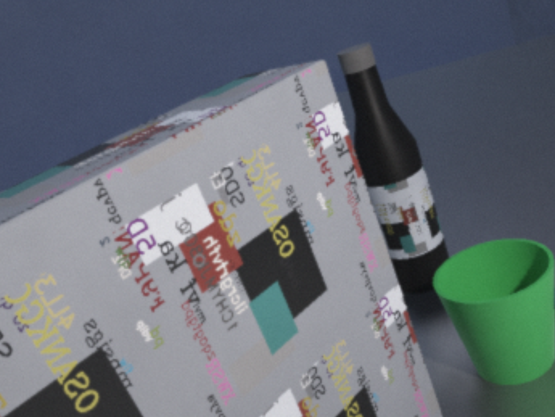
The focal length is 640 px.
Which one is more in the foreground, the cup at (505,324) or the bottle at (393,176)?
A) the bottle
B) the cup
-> B
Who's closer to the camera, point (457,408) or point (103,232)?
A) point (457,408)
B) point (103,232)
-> B
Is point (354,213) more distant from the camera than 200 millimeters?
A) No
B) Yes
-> B
